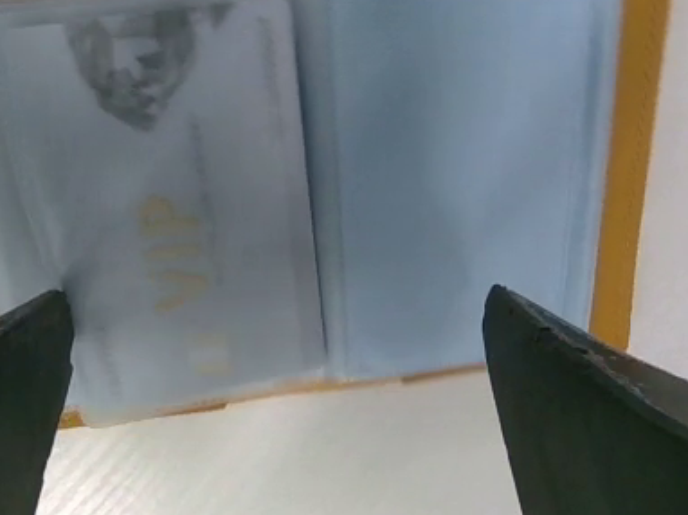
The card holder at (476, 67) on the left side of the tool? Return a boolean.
false
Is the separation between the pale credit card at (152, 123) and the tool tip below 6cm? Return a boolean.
true
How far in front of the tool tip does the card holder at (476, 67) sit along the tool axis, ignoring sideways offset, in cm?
3.7cm
